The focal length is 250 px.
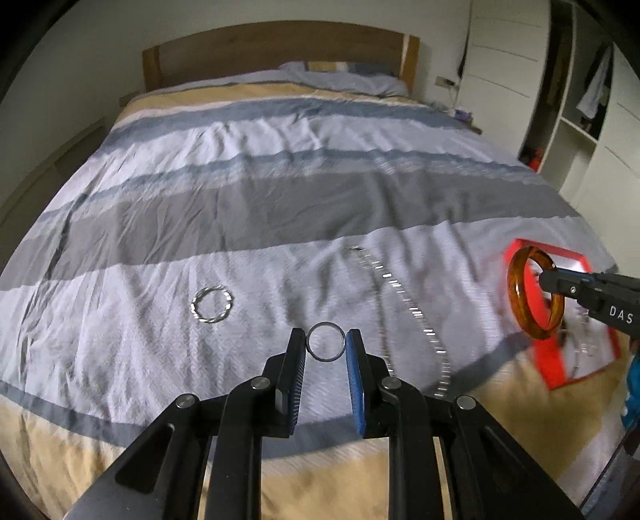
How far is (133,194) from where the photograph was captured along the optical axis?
33.0cm

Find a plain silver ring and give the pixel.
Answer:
(325, 342)

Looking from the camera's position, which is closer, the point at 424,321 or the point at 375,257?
the point at 424,321

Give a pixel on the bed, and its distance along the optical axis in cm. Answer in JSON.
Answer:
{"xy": [280, 192], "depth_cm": 33.2}

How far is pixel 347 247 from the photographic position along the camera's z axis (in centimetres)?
26.9

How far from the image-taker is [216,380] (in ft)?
0.551

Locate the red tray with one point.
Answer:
(560, 372)

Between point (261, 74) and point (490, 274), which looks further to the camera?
point (261, 74)

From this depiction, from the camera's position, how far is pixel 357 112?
2.467 feet

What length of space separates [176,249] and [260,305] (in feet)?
0.446

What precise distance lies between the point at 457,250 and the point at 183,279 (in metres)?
0.320

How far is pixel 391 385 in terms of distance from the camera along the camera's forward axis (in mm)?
74

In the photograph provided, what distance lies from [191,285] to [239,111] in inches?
30.29

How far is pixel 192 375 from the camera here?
0.546 ft

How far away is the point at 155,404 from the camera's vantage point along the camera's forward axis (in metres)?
0.144

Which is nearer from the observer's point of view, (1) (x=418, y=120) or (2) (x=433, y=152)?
(2) (x=433, y=152)

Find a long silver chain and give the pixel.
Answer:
[404, 296]

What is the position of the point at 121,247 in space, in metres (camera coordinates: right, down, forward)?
(-0.272, -0.033, 0.245)

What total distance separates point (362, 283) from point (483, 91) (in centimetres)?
201.2

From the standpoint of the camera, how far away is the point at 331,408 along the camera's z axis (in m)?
0.162

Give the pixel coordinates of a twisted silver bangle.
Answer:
(213, 304)

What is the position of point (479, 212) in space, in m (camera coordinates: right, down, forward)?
(0.258, -0.101, 0.347)
